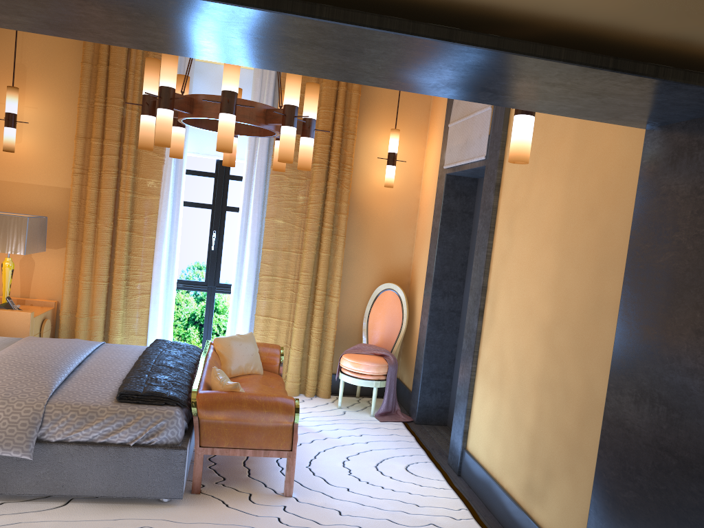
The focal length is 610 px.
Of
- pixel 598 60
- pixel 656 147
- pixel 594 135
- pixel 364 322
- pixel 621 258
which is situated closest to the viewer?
pixel 598 60

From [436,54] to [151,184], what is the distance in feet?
13.8

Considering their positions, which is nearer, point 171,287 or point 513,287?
point 513,287

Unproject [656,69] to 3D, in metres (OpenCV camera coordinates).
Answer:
(0.82, -0.56, 1.63)

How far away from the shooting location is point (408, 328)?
5887 millimetres

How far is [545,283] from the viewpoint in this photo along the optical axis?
336 cm

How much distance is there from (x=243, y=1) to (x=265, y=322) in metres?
4.37

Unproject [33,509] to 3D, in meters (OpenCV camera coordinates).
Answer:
(-1.64, 1.19, 3.13)

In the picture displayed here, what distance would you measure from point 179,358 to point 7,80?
302 cm

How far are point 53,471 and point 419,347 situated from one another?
3.10 m

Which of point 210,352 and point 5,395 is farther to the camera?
point 210,352

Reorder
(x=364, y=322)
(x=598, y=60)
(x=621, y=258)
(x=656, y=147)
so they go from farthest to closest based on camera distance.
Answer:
(x=364, y=322) → (x=621, y=258) → (x=656, y=147) → (x=598, y=60)

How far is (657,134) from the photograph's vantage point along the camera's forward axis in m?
2.21

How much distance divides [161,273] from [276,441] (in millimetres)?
2458

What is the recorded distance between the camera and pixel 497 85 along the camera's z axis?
1.89 meters

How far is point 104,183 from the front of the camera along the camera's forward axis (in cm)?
520

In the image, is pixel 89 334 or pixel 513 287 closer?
pixel 513 287

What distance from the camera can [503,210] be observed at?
400cm

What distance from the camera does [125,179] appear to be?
17.2 ft

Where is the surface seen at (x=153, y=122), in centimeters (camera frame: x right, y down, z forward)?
(-118, -92, 363)

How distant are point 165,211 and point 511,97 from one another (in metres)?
4.00

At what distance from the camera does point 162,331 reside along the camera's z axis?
5.56 metres

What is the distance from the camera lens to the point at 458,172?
16.1ft
